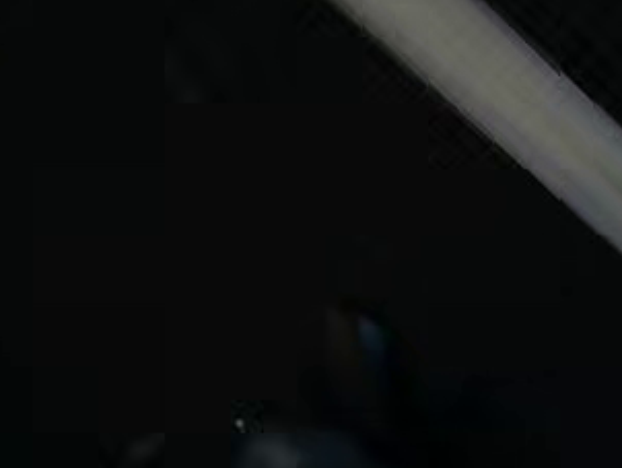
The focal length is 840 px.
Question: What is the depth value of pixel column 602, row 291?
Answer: 61.1 centimetres from the camera.

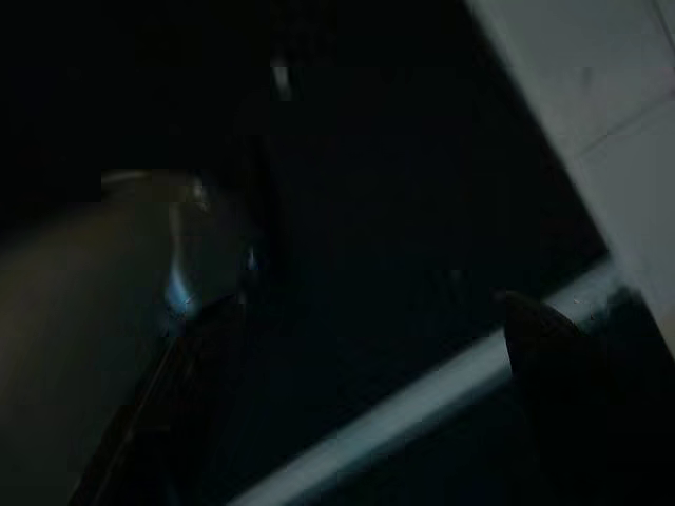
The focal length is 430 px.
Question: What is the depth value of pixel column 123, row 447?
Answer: 6.3 centimetres from the camera.

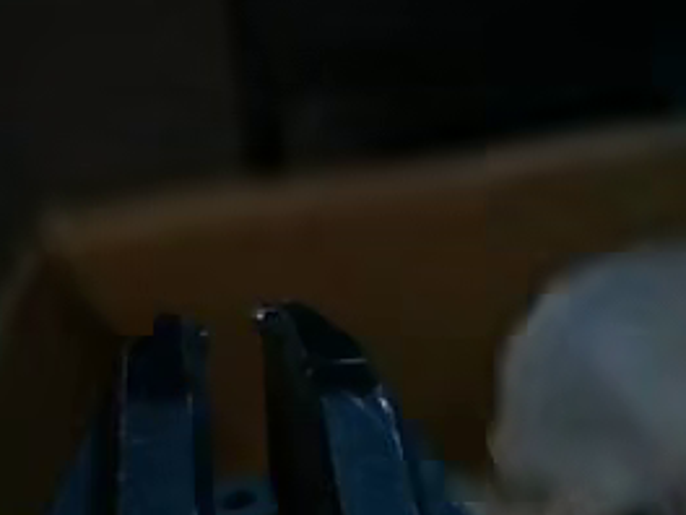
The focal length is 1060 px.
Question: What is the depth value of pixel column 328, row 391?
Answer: 8.5 centimetres from the camera.

